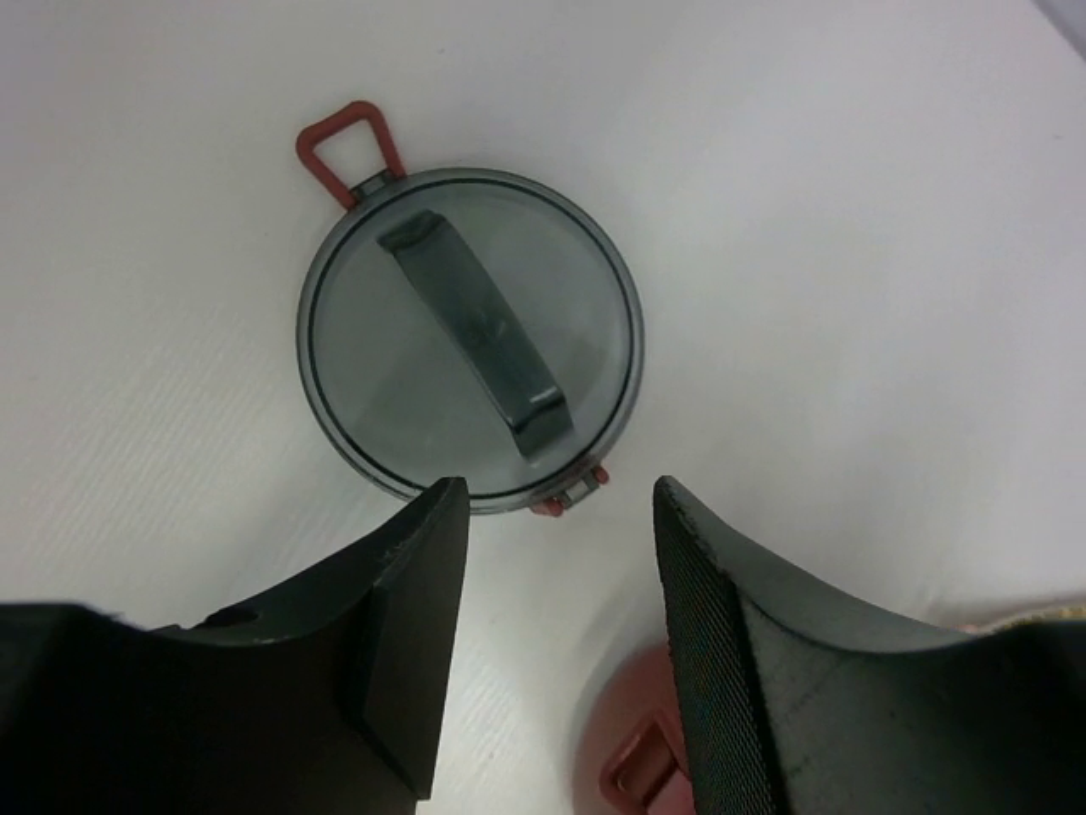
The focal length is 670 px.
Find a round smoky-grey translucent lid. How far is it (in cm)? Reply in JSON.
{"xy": [472, 330], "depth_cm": 23.9}
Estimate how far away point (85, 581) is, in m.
0.266
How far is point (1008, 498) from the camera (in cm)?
37.7
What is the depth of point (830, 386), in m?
0.343
